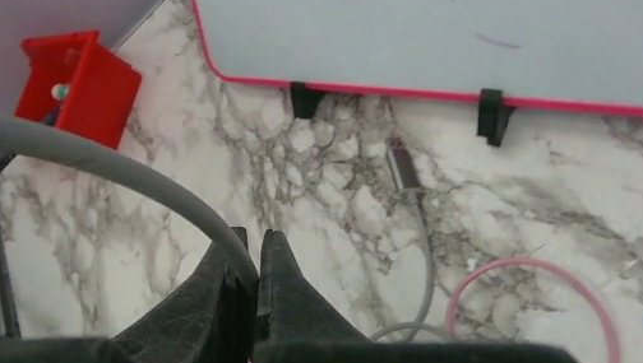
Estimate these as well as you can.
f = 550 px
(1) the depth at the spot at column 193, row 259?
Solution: The distance between the camera and the spot at column 193, row 259 comes out to 47.3 centimetres.
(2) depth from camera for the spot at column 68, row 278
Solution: The distance from the camera to the spot at column 68, row 278 is 54.3 centimetres.
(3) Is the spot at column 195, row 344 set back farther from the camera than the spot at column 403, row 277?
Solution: Nope.
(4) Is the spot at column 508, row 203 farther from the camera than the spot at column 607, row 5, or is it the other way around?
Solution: Of the spot at column 508, row 203 and the spot at column 607, row 5, the one sitting further away is the spot at column 508, row 203.
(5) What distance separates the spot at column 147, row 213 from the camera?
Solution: The image puts the spot at column 147, row 213 at a depth of 52.1 centimetres.
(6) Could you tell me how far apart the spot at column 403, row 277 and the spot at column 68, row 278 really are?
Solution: The spot at column 68, row 278 lies at a distance from the spot at column 403, row 277 of about 35.4 centimetres.
